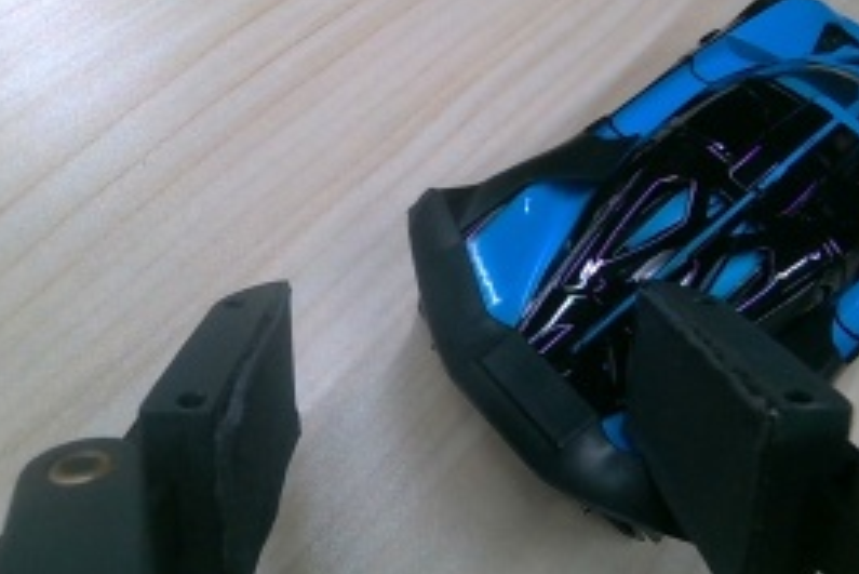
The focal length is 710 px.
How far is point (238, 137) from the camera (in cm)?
15.9
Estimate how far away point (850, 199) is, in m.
0.130
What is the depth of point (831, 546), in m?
0.066
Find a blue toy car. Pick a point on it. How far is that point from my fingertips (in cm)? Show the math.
Where the fingertips would meet: pixel (455, 339), depth ~ 11.4 cm
Blue toy car: pixel (789, 183), depth ~ 12.7 cm
Forward = object depth - fingertip depth = 12.7 - 11.4 = 1.3 cm
Right of the fingertips ~ 6.2 cm
Down from the fingertips ~ -2.7 cm
Total distance = sqrt(forward**2 + right**2 + down**2) = sqrt(1.3**2 + 6.2**2 + (-2.7)**2) = 6.9 cm
